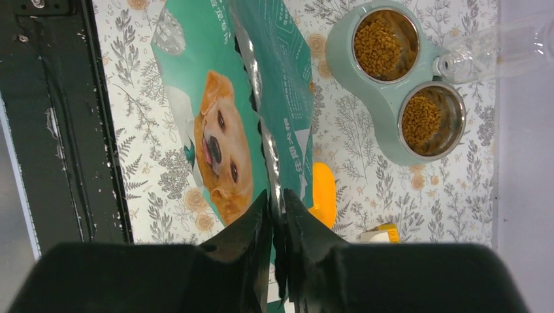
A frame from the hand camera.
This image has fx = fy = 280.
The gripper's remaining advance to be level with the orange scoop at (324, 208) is 16.0 cm.
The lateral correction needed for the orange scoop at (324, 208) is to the right.
